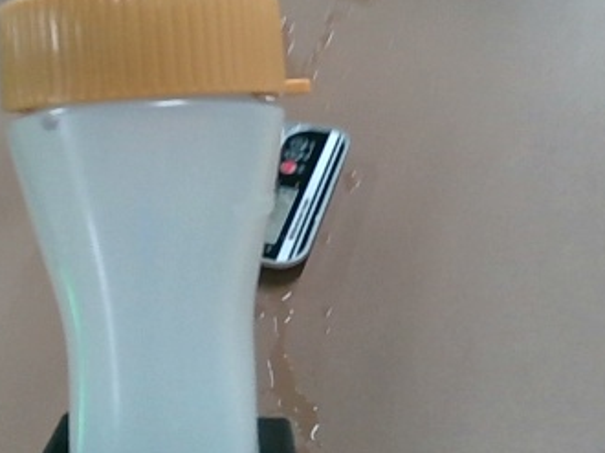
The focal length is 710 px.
i need the depth for the orange nozzle cap at pixel x=136, y=13
Around 9.0 cm.
Distance between the orange nozzle cap at pixel x=136, y=13 and pixel x=46, y=30 please
Straight line: 1.3 cm.
Give the depth of pixel x=87, y=296 relative to the camera.
Approximately 9.7 cm.
Tell me whether pixel x=46, y=30 is closer to the camera than pixel x=286, y=145. True or false?
true
Along the camera's optical axis, how much farther is pixel x=6, y=420 than pixel x=43, y=206?
About 33.0 cm.
What's the camera depth reading for pixel x=193, y=439?
I'd estimate 10.2 cm.
